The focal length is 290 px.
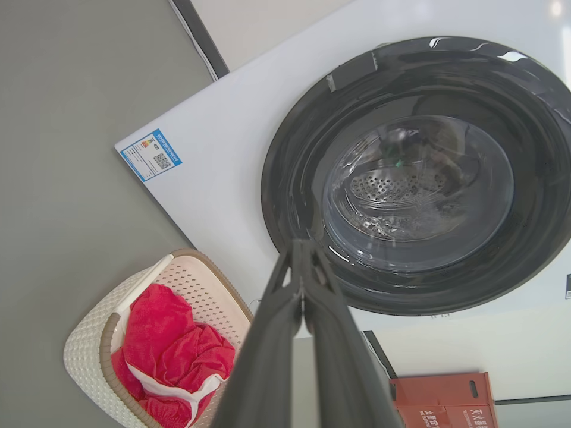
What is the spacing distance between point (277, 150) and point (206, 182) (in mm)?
179

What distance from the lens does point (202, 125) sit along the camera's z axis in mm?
522

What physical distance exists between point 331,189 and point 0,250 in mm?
504

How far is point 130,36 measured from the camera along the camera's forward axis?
795 millimetres

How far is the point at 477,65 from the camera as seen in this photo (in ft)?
1.146

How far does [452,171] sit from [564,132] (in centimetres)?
15.4

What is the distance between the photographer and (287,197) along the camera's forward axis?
52.3cm

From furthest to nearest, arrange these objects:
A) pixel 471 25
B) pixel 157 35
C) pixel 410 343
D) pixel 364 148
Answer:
1. pixel 410 343
2. pixel 157 35
3. pixel 364 148
4. pixel 471 25

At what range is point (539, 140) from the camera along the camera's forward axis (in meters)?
0.380

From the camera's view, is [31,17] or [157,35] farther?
[157,35]

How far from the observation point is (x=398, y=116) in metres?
0.431

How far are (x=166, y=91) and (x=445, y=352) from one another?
1.812 m

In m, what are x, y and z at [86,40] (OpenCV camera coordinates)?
(-0.433, -0.378, 0.669)

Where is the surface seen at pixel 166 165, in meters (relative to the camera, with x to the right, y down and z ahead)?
(-0.229, -0.093, 0.586)

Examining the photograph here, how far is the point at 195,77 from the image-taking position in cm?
98.0

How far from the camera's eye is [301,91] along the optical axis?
44.7 centimetres

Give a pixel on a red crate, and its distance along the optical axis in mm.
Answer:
(444,402), 1638 mm

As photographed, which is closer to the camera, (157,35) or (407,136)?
(407,136)
